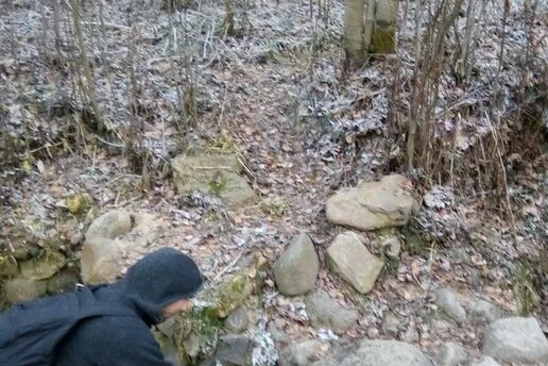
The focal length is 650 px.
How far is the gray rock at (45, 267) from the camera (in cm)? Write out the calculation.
Edges: (21, 276), (64, 256)
Real size ≈ 39.7 cm
Size in pixels = √((64 − 21)² + (276 − 256)²) = 47 px
Depth = focal length × real size / size in pixels = 650 × 39.7 / 47 = 549.0 cm
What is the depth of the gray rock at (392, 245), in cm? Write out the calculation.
Edges: (391, 235), (391, 259)
Real size ≈ 19.7 cm
Size in pixels = 259 − 235 = 24 px
Depth = focal length × real size / size in pixels = 650 × 19.7 / 24 = 533.5 cm
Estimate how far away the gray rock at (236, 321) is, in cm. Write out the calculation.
Edges: (237, 307), (237, 333)
Real size ≈ 19.4 cm
Size in pixels = 333 − 307 = 26 px
Depth = focal length × real size / size in pixels = 650 × 19.4 / 26 = 485.0 cm
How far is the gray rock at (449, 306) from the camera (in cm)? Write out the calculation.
Edges: (440, 288), (461, 324)
Real size ≈ 33.2 cm
Size in pixels = √((461 − 440)² + (324 − 288)²) = 42 px
Depth = focal length × real size / size in pixels = 650 × 33.2 / 42 = 513.8 cm
